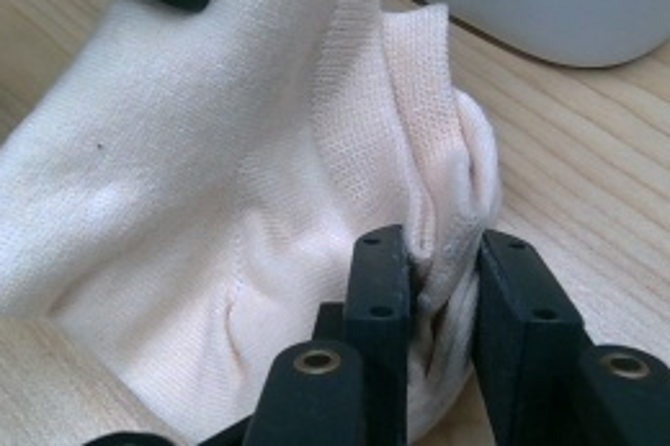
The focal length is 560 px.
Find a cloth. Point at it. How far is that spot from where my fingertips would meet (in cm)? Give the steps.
Where the fingertips would meet: at (437, 290), depth ≈ 11.2 cm
Cloth: at (256, 127), depth ≈ 10.3 cm
Ahead = object depth - fingertip depth = 10.3 - 11.2 = -0.9 cm
Right of the fingertips ≈ -3.4 cm
Down from the fingertips ≈ -3.0 cm
Straight-line distance = √(ahead² + right² + down²) = √((-0.9)² + (-3.4)² + (-3.0)²) = 4.6 cm
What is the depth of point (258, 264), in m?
0.099
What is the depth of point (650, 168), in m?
0.134
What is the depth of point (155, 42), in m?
0.087
